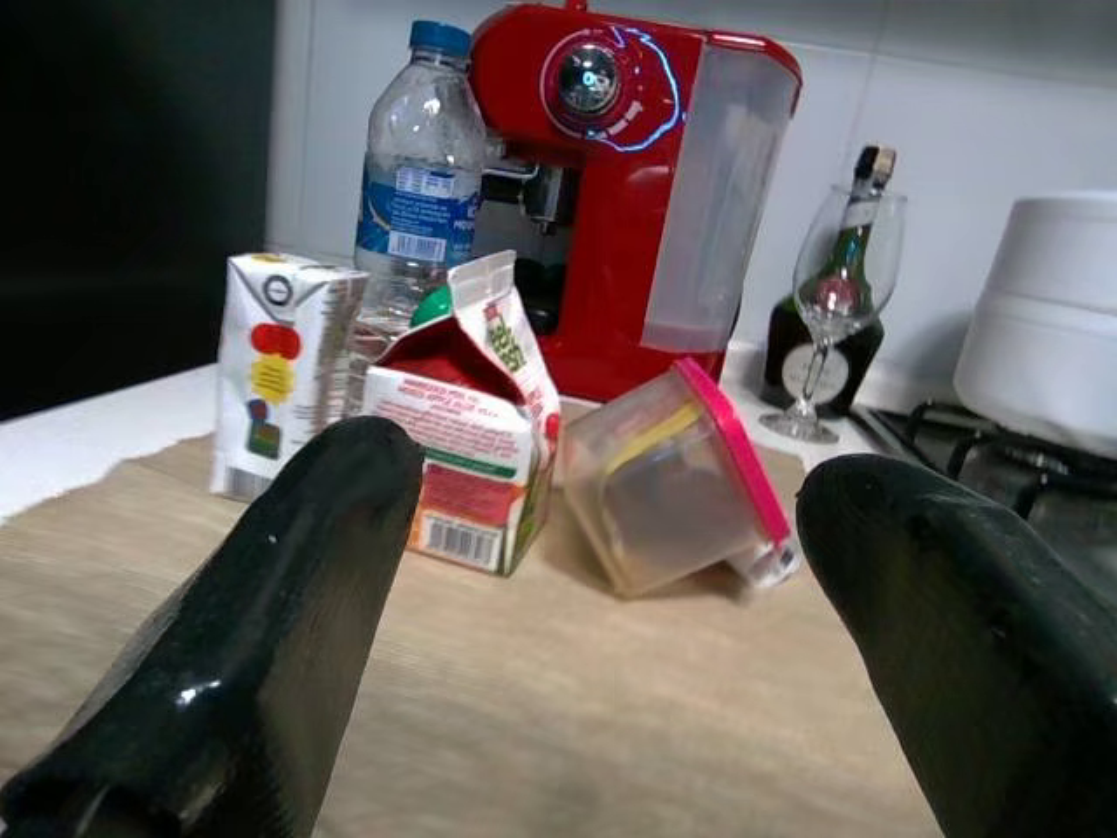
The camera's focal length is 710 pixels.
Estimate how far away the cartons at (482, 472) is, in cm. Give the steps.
True size ≈ 9.6 cm
Edges: (433, 317), (514, 570)
Size in the image = √((514 − 433)² + (570 − 317)²) = 266 px
Depth = focal length × true size ÷ size in the image = 710 × 9.6 ÷ 266 = 25.6 cm
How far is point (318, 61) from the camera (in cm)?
71.4
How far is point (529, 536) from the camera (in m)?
0.272
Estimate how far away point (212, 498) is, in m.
0.274
